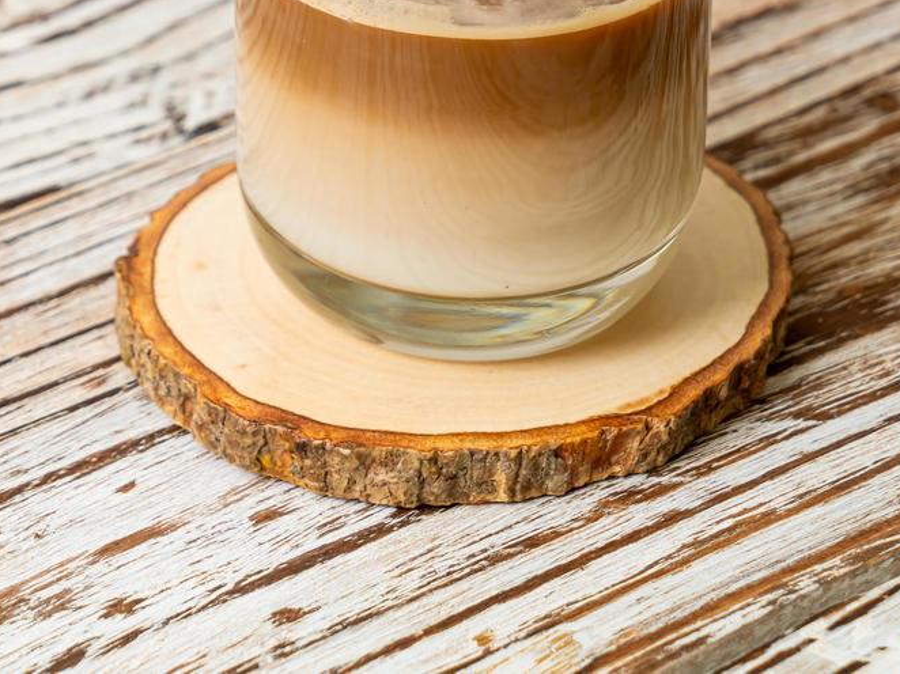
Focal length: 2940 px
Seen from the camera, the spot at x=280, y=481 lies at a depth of 48.6 centimetres.
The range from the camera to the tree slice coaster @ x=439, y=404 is 48.2 centimetres.
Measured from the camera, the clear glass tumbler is 46.0 centimetres away.
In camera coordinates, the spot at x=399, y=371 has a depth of 49.0 centimetres.
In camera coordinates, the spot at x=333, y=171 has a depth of 47.7 centimetres.
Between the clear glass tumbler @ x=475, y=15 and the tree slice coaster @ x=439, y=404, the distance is 6.8 centimetres.
